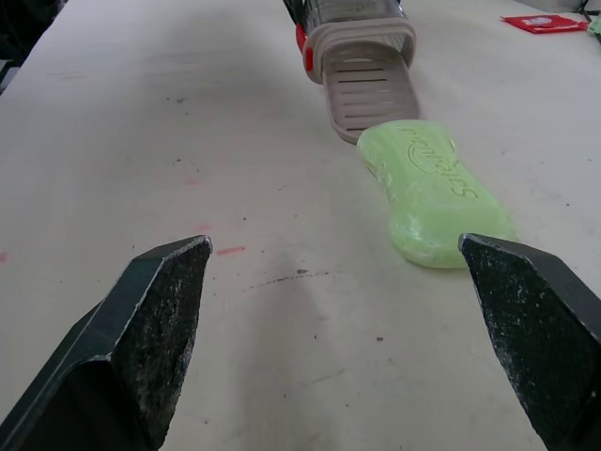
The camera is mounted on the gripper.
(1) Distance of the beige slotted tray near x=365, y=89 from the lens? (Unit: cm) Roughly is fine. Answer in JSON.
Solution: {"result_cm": 23}
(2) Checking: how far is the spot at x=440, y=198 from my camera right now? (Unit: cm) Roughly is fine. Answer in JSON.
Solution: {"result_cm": 15}
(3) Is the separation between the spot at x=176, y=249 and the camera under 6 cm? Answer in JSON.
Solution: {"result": false}
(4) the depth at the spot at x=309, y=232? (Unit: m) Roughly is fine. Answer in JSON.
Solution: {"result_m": 0.17}
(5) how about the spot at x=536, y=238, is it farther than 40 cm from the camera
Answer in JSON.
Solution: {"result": false}
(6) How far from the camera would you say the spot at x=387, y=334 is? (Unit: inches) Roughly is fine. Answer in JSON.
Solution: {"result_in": 5}
